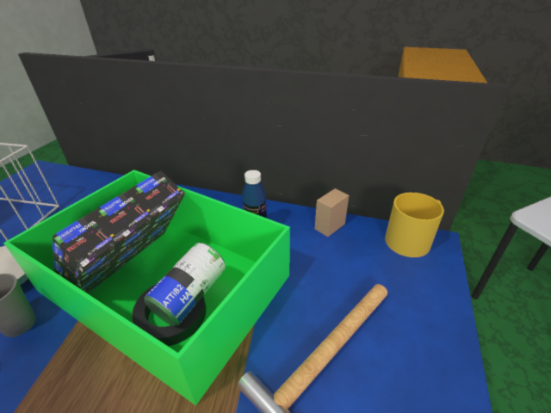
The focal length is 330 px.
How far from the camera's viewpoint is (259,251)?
2.017 feet

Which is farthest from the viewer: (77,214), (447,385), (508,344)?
(508,344)

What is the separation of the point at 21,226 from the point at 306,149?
68.0 cm

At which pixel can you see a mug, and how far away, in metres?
(411, 230), 0.611 metres

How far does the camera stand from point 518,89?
210.6 centimetres

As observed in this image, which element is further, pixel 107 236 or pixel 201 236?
pixel 201 236

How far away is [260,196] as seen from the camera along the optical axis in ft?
2.094

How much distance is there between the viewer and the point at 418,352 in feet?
1.614

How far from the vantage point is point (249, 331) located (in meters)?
0.524

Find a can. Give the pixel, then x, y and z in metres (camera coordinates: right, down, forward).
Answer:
(185, 284), at (-0.134, 0.116, 0.489)

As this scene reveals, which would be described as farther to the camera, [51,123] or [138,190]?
[51,123]

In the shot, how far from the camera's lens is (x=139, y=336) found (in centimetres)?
40.1

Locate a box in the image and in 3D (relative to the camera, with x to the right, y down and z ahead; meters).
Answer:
[331,212], at (0.112, 0.011, 0.659)

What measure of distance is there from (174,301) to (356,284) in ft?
1.047

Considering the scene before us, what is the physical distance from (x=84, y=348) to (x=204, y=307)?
18.8 cm

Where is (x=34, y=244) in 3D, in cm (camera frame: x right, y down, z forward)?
(-41.4, 6.6, 56.1)

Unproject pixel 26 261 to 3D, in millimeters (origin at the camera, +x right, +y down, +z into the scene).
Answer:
(-389, 87, 511)

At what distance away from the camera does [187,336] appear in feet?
1.674

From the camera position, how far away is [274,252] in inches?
20.34

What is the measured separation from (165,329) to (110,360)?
91mm
